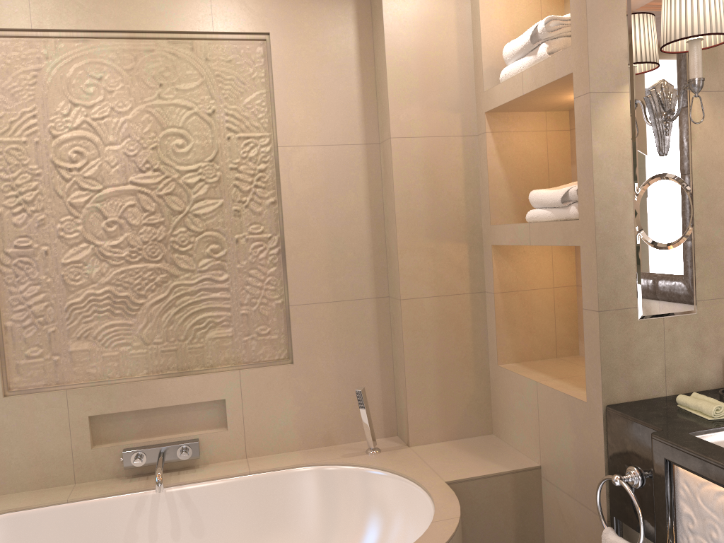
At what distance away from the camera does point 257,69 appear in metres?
2.49

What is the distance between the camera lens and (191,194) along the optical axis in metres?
2.46

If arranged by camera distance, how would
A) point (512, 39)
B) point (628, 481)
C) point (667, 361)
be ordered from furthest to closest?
point (512, 39) → point (667, 361) → point (628, 481)

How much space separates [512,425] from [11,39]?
2.36 metres

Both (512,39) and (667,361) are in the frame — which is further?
(512,39)

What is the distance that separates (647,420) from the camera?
171 cm

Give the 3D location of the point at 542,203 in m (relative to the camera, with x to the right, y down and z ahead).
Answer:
(0.63, -0.24, 2.19)

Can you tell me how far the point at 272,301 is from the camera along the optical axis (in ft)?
8.36

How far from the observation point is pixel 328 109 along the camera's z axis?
2544mm

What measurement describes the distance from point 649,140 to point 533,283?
0.83 m

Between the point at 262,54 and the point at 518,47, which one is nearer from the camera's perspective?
the point at 518,47

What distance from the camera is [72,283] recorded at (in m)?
2.36

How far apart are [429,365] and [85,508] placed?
1.37 metres

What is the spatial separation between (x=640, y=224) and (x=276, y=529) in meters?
1.66

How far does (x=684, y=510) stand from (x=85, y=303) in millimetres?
2070

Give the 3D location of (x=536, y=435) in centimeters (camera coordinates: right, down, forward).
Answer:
(63, 60, 227)

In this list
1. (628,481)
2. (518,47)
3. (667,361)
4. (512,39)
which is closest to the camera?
(628,481)

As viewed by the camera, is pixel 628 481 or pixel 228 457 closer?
pixel 628 481

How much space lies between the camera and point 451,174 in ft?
8.30

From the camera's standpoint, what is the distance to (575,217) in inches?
79.1

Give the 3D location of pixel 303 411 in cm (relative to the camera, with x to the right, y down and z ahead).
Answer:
(-24, 57, 257)

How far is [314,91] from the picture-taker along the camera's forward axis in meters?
2.53

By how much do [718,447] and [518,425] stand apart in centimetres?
97
